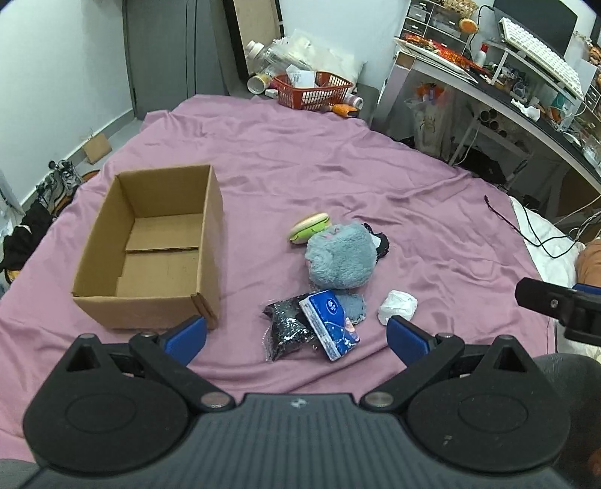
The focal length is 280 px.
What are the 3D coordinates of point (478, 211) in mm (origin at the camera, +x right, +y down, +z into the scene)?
(395, -85, 513)

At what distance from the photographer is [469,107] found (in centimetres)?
77.0

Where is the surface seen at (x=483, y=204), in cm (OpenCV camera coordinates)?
(42.6, -10.4, 53.1)

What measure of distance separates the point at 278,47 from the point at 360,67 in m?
0.327

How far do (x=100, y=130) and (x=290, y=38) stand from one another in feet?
3.622

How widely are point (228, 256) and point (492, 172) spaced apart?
105.7 centimetres

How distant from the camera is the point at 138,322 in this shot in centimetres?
26.5

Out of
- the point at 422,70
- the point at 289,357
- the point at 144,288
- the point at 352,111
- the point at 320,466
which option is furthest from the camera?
the point at 352,111

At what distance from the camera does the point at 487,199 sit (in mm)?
539

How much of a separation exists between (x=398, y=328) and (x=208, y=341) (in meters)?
0.240

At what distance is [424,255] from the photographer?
1.318 ft

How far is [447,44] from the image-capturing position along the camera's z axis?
602 millimetres

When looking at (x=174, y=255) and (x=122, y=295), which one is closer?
(x=122, y=295)

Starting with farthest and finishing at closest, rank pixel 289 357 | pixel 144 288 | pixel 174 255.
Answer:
pixel 174 255 → pixel 144 288 → pixel 289 357

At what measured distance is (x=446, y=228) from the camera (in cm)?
45.1

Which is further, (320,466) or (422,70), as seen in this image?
(422,70)

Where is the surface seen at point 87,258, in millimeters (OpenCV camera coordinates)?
(-238, 9, 251)

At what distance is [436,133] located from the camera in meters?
0.817

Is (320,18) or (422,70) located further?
(320,18)

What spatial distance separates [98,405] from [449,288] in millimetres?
431

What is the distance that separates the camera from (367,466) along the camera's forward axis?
39 mm

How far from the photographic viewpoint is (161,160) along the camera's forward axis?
18.56 inches

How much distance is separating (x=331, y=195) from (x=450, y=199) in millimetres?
270
